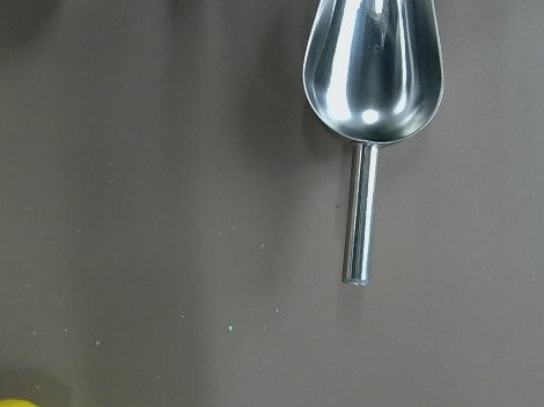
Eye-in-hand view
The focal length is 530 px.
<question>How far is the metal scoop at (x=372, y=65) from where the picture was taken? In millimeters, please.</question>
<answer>371 millimeters.</answer>
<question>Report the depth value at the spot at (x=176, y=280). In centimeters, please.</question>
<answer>40.2 centimeters.</answer>
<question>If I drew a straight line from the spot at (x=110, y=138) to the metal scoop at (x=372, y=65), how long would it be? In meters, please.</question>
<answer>0.197 meters.</answer>
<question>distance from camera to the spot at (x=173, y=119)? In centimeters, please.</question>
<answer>39.7 centimeters.</answer>
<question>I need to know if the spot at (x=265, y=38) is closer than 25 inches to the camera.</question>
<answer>Yes.</answer>
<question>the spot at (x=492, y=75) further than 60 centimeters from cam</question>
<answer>No.</answer>
